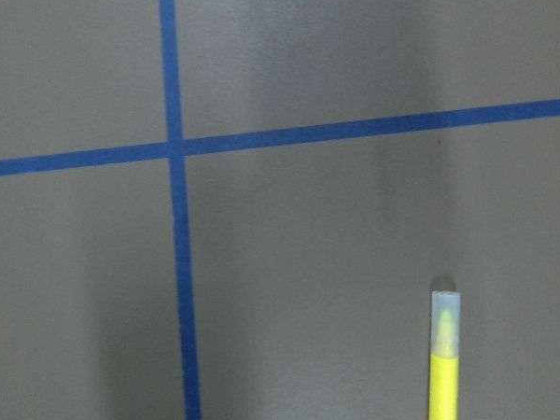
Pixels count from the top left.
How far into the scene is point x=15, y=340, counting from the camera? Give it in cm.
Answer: 27.8 cm
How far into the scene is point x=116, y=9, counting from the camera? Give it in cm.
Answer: 27.5 cm
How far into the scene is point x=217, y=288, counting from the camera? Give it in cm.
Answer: 26.9 cm
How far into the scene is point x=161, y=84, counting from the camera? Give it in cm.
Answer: 27.2 cm
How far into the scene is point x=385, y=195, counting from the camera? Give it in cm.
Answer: 26.3 cm
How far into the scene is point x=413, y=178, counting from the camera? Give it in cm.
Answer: 26.2 cm
